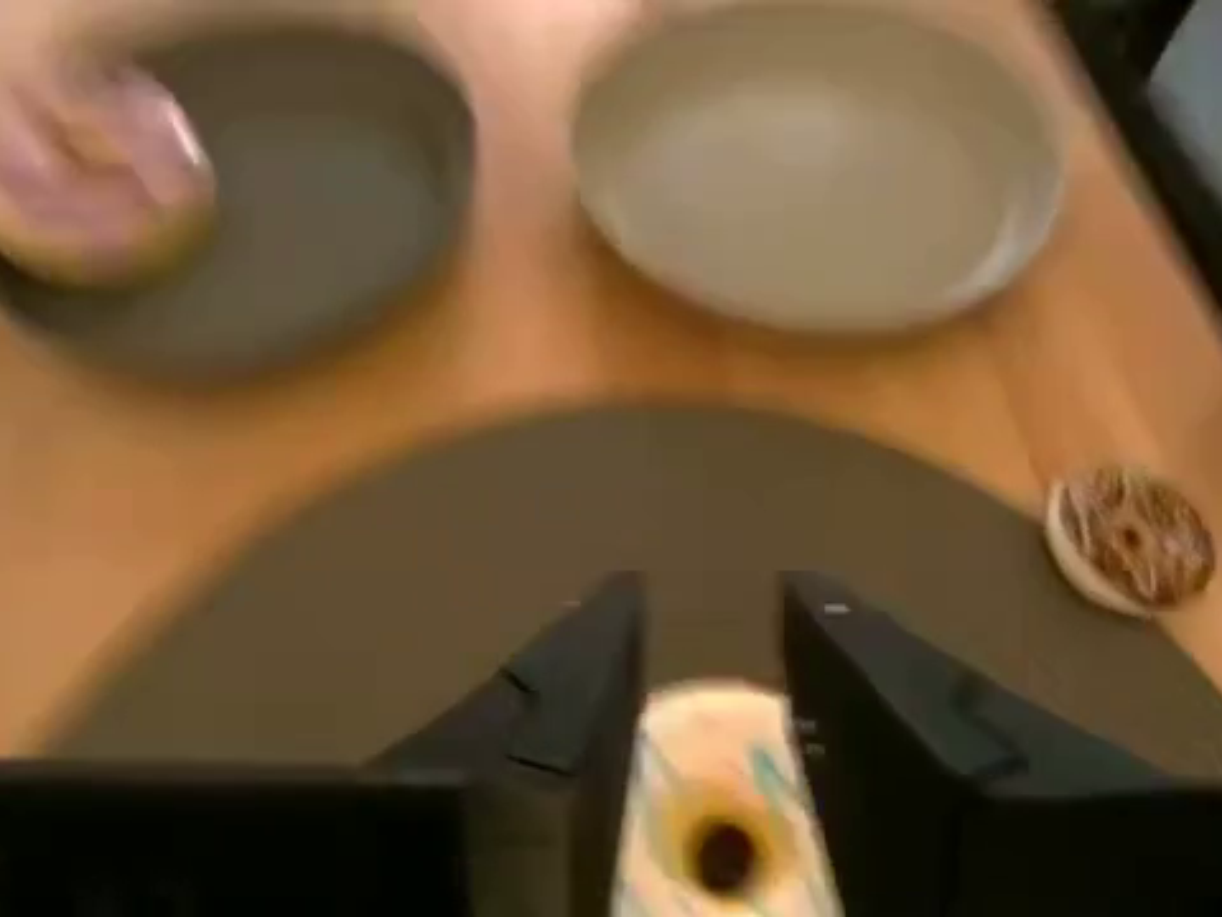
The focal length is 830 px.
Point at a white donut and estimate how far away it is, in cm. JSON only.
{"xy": [696, 821], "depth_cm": 20.4}
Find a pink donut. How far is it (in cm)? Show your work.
Position in the image: (82, 174)
Edge pixels: (6, 94), (172, 260)
Apparent size = √((172 − 6)² + (260 − 94)²) = 235 px
Real size ≈ 8.7 cm
Distance from the camera = focal length × real size ÷ apparent size = 830 × 8.7 ÷ 235 = 30.7 cm
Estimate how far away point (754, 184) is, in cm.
34.3
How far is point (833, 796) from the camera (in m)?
0.082
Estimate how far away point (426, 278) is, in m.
0.317
